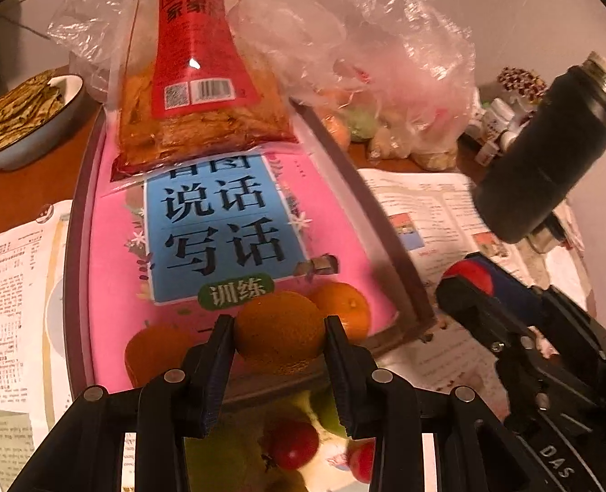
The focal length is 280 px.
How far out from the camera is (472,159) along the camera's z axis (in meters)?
0.420

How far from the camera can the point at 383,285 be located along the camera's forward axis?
8.21 inches

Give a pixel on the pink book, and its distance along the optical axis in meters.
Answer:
[215, 229], 0.201 meters

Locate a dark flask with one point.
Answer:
(546,166)

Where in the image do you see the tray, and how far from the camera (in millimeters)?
(383,229), 215 millimeters

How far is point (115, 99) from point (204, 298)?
0.211 metres

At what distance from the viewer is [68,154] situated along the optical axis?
0.220 m

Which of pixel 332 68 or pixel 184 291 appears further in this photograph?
pixel 332 68

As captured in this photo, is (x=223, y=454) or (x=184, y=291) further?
(x=184, y=291)

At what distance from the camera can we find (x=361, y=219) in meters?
0.233

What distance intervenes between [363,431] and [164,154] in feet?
0.784

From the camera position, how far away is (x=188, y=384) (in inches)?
2.82

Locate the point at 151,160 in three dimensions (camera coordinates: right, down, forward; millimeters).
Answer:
(-129, -75, 207)

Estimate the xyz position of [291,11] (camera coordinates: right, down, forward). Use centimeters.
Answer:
(-0.6, -22.8, 20.1)

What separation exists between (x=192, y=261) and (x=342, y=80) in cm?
22.1

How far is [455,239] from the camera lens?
0.283 meters

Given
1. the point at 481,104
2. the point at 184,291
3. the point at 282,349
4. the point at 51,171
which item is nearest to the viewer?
the point at 282,349

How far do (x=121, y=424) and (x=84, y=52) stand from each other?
392 mm

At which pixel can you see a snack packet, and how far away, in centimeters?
[196,89], 19.3 centimeters

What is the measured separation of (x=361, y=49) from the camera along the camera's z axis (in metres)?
0.218

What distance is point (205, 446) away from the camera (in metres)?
0.103
